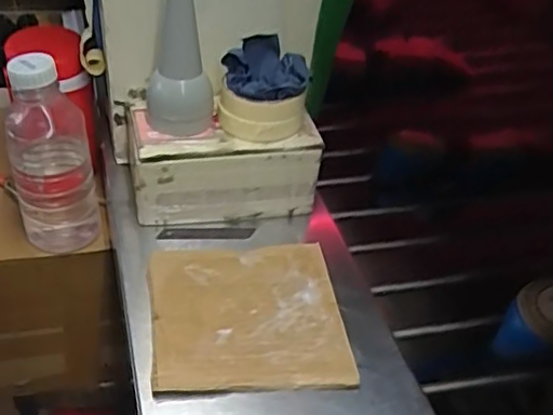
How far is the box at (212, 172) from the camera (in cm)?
69.4
